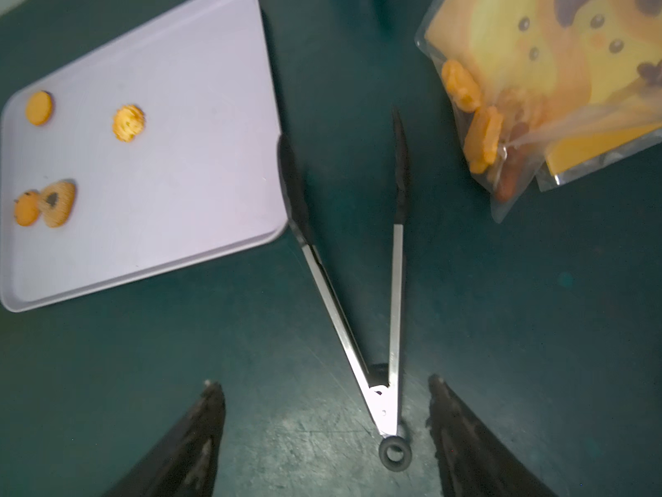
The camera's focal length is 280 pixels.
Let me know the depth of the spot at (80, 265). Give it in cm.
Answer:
About 32.3 centimeters.
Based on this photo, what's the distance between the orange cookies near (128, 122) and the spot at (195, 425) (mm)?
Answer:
368 millimeters or so.
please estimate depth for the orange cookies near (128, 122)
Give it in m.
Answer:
It's about 0.326 meters away.
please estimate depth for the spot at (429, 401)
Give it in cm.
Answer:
That's 21.6 centimeters.
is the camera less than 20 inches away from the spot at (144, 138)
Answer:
Yes.
